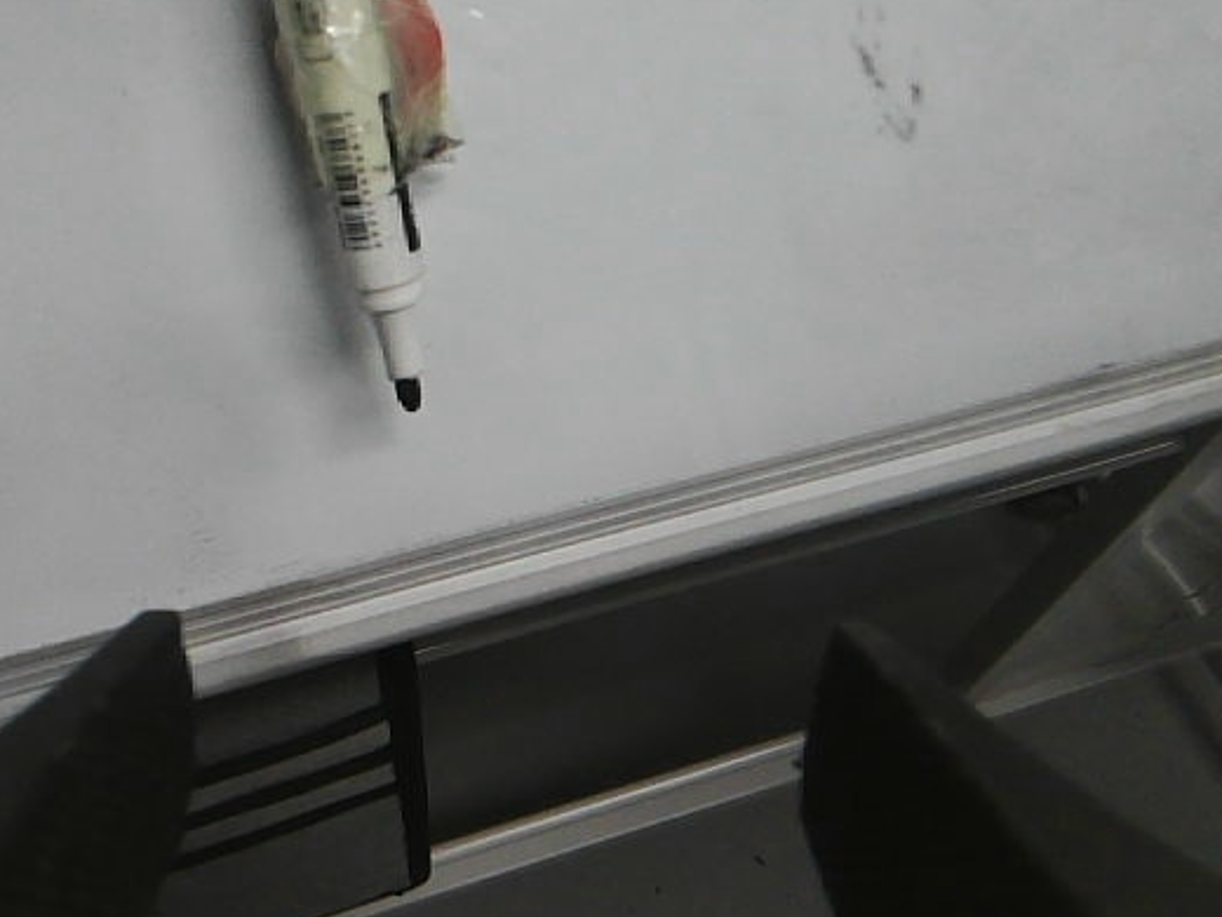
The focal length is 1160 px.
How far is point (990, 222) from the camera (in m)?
0.261
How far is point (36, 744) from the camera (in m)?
0.085
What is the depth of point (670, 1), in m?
0.224
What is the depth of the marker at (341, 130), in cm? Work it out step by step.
True span ≈ 1.4 cm
Edge pixels: (308, 138), (393, 118)
Span in pixels = √((393 - 308)² + (138 - 118)²) = 87 px
Distance = focal length × true span / span in pixels = 1160 × 1.4 / 87 = 18.7 cm
